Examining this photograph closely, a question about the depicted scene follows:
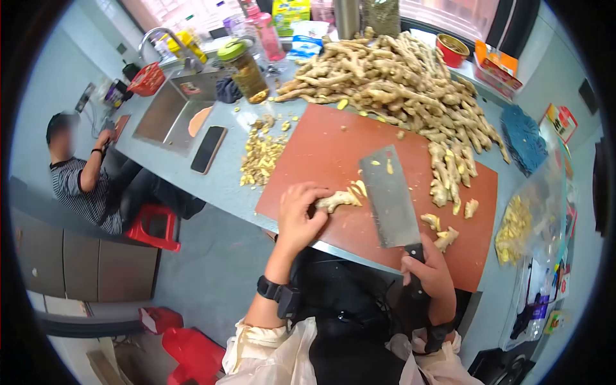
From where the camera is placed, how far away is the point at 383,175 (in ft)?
1.093

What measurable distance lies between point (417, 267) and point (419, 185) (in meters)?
0.176

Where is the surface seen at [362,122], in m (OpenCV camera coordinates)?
(0.126, -0.155, 0.434)

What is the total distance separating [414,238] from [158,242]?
1.613m

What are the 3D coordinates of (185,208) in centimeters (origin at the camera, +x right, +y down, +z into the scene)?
(-92.2, 15.2, 125.4)

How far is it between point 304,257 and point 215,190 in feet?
0.945

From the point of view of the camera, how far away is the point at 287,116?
1.614 ft

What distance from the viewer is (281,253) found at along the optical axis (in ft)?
1.097

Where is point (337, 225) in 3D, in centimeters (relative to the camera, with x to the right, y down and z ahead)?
(5.6, 7.2, 37.1)

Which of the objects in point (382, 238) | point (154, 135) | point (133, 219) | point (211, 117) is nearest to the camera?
point (382, 238)

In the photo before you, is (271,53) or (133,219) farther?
(133,219)

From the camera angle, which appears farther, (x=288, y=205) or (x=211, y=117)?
(x=211, y=117)

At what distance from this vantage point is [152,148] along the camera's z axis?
0.564m

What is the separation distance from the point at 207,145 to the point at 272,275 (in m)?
0.395

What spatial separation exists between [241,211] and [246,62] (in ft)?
1.189

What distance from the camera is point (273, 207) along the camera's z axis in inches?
16.25

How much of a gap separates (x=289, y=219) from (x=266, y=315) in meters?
0.194

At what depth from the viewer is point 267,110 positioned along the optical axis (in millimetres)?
518

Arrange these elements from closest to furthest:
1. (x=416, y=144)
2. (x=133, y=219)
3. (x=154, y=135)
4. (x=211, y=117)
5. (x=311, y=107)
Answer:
(x=416, y=144) → (x=311, y=107) → (x=211, y=117) → (x=133, y=219) → (x=154, y=135)

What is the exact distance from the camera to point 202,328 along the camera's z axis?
110.0 cm

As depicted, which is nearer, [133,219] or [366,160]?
[366,160]

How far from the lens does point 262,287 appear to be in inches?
12.66

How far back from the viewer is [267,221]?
415 mm
